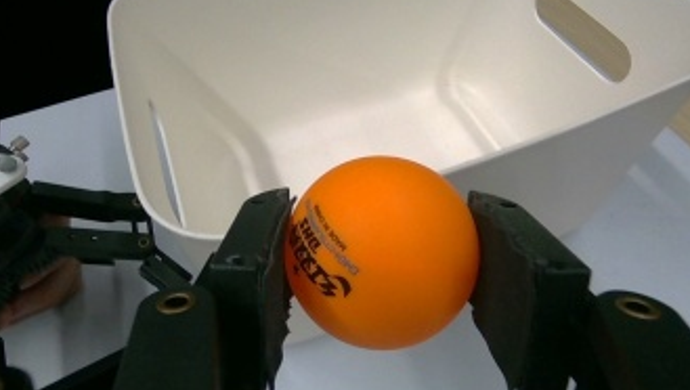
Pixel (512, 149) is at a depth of 16.6 cm.
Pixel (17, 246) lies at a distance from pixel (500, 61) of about 32.4 cm.
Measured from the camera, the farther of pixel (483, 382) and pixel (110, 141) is pixel (110, 141).
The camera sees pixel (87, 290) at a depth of 29.7 cm.
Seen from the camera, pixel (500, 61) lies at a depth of 34.2 cm.
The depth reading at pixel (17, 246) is 20.4 cm.
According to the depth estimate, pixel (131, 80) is 21.4 cm from the camera.
